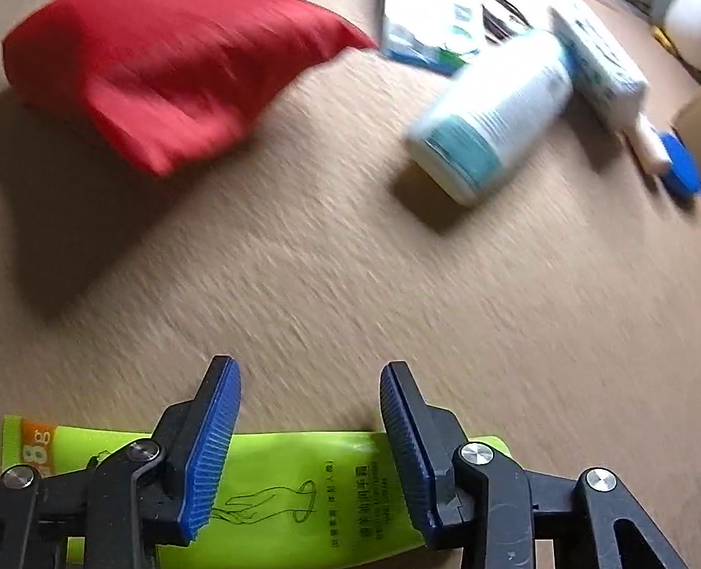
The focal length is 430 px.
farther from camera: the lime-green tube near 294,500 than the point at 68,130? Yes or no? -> no
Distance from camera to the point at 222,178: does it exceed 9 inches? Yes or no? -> no
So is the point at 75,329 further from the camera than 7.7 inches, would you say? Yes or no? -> no
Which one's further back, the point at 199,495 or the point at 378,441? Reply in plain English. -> When the point at 199,495 and the point at 378,441 are compared by camera distance, the farther is the point at 378,441.
